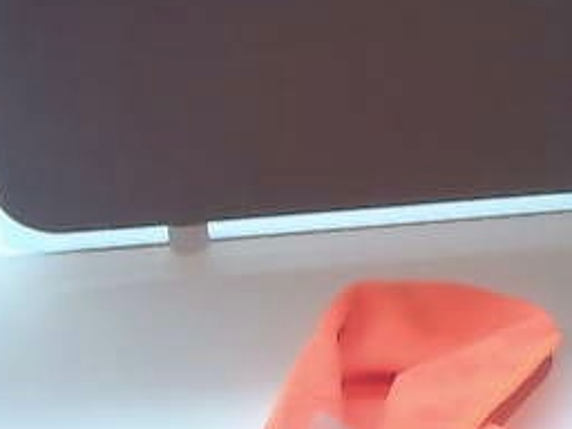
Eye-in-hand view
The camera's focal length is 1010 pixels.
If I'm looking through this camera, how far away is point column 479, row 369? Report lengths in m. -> 0.472
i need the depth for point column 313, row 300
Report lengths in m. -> 0.569
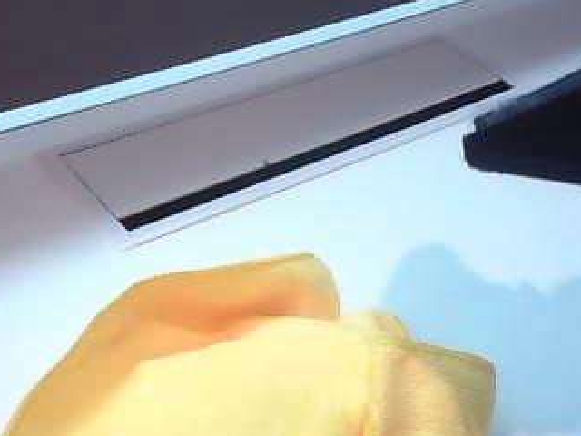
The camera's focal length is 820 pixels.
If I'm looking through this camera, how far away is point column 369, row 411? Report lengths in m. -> 0.328
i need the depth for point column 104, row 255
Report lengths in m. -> 0.493
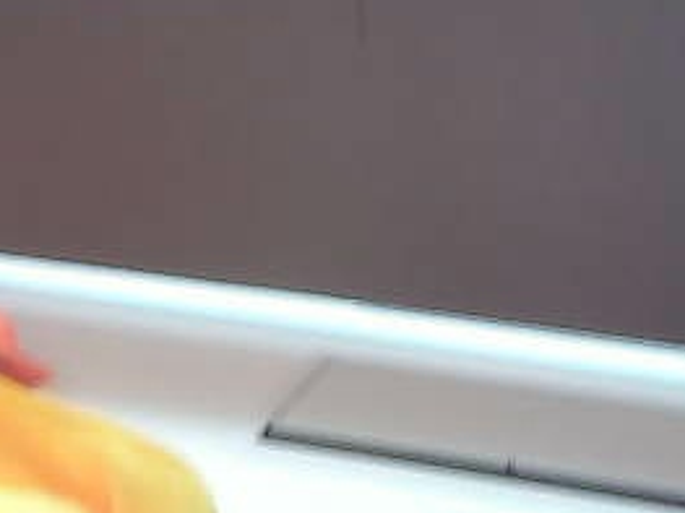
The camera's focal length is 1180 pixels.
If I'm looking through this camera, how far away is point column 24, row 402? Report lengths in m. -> 0.460
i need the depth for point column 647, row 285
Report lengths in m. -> 0.624
